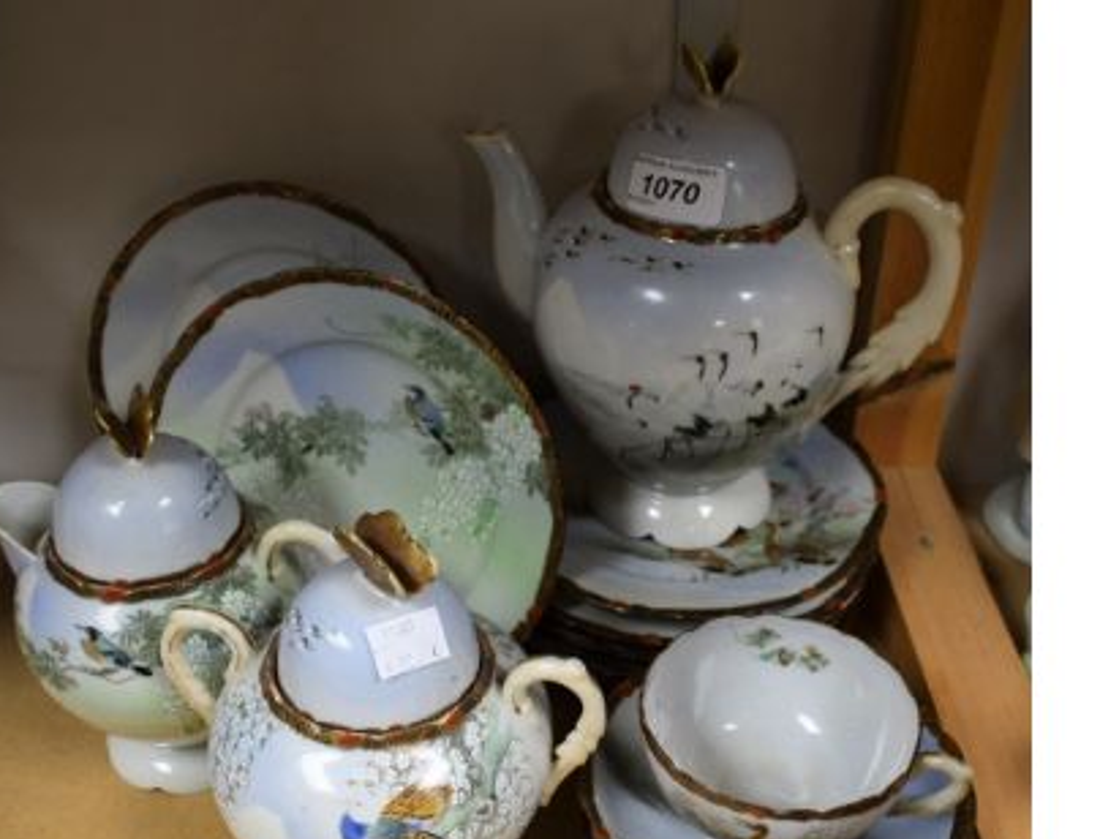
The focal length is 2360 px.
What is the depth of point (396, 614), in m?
0.77
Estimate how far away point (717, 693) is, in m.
0.88
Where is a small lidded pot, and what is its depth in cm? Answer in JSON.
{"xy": [382, 742], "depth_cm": 77.3}
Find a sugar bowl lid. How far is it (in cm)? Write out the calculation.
Location: (377, 636)
Opposite edges: (333, 725), (420, 546)
Span in pixels = sqrt((420 - 333)**2 + (725 - 546)**2) = 199 px
Actual span ~ 6.5 cm
Distance from the camera = focal length * actual span / span in pixels = 2360 * 6.5 / 199 = 77.1 cm
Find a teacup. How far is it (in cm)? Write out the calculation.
Location: (785, 736)
Opposite edges: (641, 695), (967, 788)
Span in pixels = sqrt((967 - 641)**2 + (788 - 695)**2) = 339 px
Actual span ~ 12.6 cm
Distance from the camera = focal length * actual span / span in pixels = 2360 * 12.6 / 339 = 87.7 cm
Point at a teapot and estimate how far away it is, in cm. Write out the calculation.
Location: (703, 306)
Opposite edges: (687, 50), (714, 540)
Span in pixels = sqrt((714 - 687)**2 + (540 - 50)**2) = 491 px
Actual span ~ 18.2 cm
Distance from the camera = focal length * actual span / span in pixels = 2360 * 18.2 / 491 = 87.5 cm
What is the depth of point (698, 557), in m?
0.95
